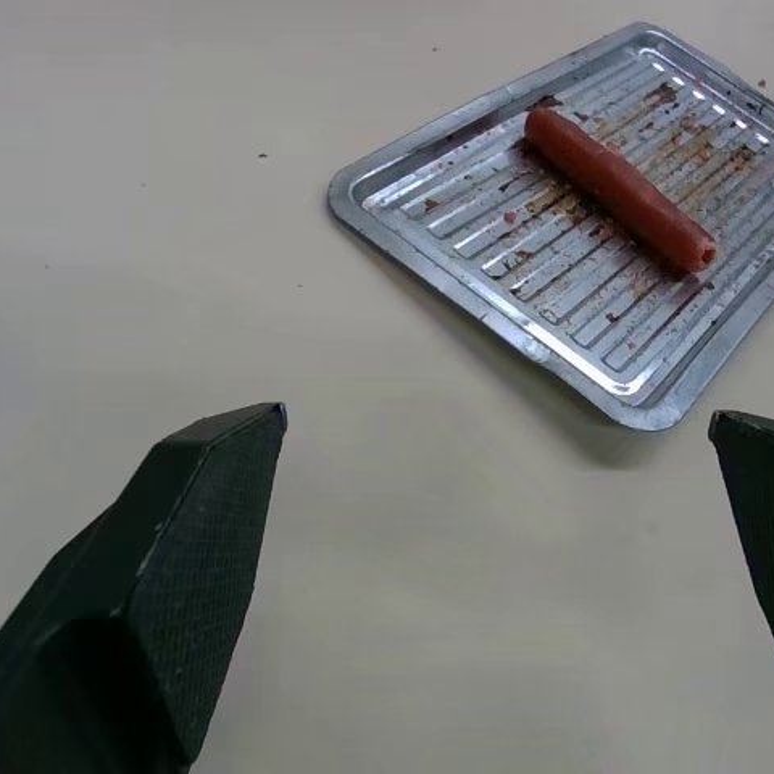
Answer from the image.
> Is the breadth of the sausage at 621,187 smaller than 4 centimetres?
Yes
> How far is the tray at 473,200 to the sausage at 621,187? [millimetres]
About 57 millimetres
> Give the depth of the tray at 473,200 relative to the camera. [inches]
About 9.5 inches
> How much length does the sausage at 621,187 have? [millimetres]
About 96 millimetres
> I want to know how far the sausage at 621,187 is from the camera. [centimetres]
About 24.3 centimetres
